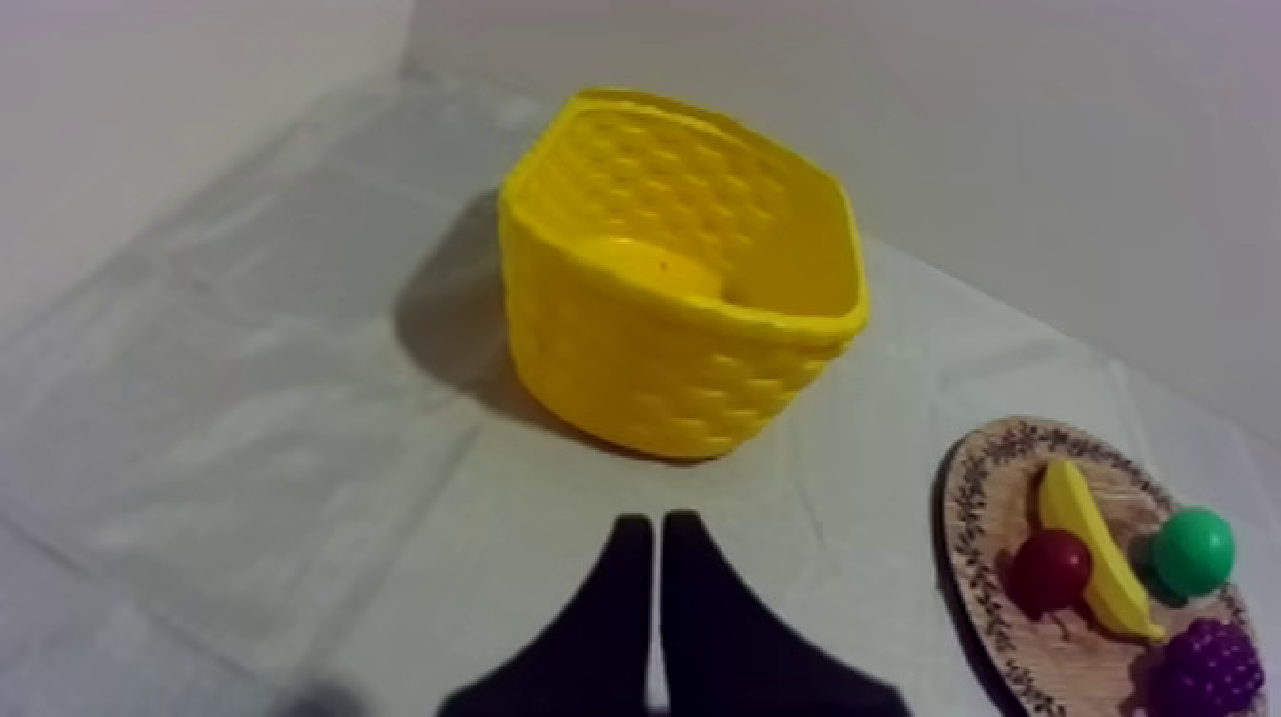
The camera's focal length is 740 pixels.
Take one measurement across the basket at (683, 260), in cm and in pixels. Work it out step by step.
Physical size ≈ 17.0 cm
Opposite edges: (502, 192), (823, 363)
Size in the image = √((823 - 502)² + (363 - 192)²) = 364 px
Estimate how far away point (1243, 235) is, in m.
0.582
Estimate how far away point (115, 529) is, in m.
0.268
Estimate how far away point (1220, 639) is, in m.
0.320
